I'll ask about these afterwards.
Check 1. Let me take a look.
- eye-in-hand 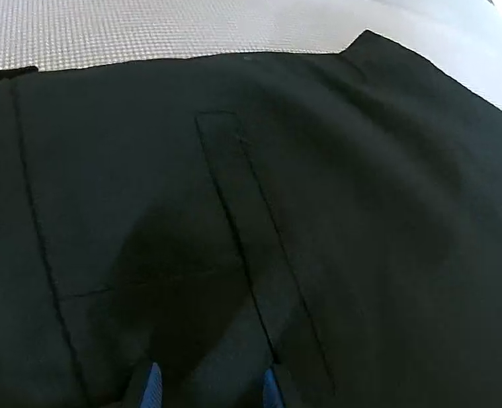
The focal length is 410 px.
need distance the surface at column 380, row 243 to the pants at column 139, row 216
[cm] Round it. 10 cm
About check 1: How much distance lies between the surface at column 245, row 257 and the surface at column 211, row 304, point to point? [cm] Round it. 2 cm
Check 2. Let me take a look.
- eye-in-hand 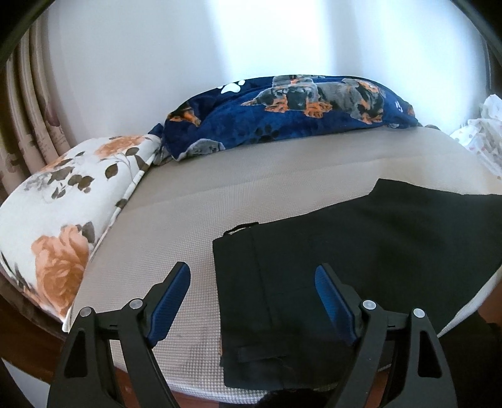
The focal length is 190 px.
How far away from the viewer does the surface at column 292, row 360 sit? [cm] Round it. 12 cm
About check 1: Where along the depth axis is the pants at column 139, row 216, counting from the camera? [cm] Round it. 13 cm
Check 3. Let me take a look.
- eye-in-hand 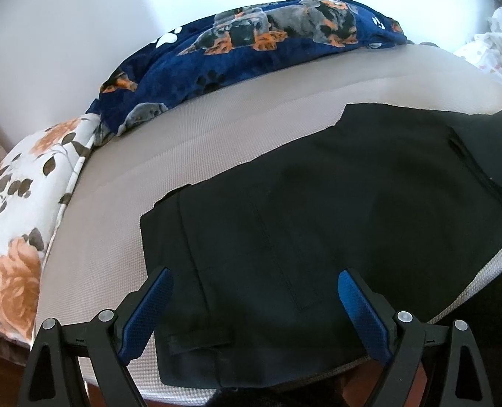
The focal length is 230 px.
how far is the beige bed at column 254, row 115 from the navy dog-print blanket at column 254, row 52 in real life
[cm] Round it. 20 cm
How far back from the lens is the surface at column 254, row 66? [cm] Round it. 42 cm
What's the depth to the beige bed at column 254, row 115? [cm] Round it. 33 cm
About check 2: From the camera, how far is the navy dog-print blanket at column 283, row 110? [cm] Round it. 44 cm
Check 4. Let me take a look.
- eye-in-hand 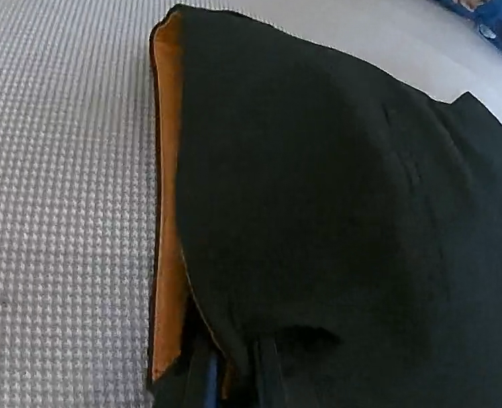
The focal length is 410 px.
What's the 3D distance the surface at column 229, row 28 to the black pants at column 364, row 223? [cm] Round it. 10 cm
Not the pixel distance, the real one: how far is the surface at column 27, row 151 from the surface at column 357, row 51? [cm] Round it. 25 cm
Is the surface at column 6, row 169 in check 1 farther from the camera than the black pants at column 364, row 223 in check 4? No
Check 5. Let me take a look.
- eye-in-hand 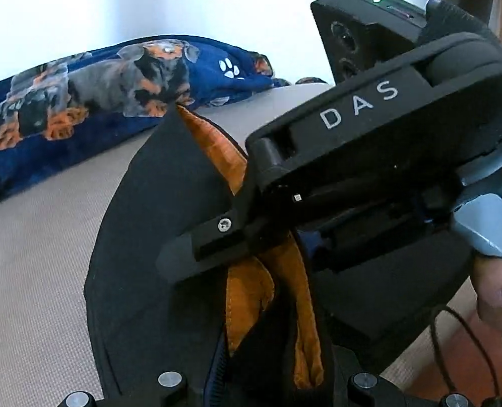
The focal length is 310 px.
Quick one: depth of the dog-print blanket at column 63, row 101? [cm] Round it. 42 cm
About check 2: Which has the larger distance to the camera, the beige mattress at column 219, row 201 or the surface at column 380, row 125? The surface at column 380, row 125
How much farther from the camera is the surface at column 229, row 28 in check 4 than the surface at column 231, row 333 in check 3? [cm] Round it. 4 cm
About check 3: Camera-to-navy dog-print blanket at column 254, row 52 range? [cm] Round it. 40 cm
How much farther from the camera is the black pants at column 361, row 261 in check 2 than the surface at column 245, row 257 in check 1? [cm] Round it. 4 cm
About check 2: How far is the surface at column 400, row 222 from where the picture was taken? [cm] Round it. 20 cm
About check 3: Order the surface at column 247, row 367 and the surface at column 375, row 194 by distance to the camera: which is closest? The surface at column 247, row 367
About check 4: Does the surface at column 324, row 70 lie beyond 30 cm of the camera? No
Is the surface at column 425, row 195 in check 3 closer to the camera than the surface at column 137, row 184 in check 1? No
